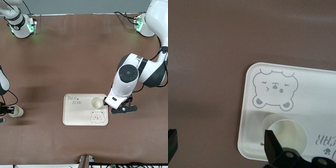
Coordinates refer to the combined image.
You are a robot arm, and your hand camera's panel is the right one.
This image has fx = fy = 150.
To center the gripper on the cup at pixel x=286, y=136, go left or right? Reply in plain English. Aligning the TCP with the cup at pixel x=286, y=136 requires a shift to the right.
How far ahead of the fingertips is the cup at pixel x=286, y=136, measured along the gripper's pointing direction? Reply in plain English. Along the gripper's pointing direction, the cup at pixel x=286, y=136 lies ahead of the fingertips by 168 millimetres.
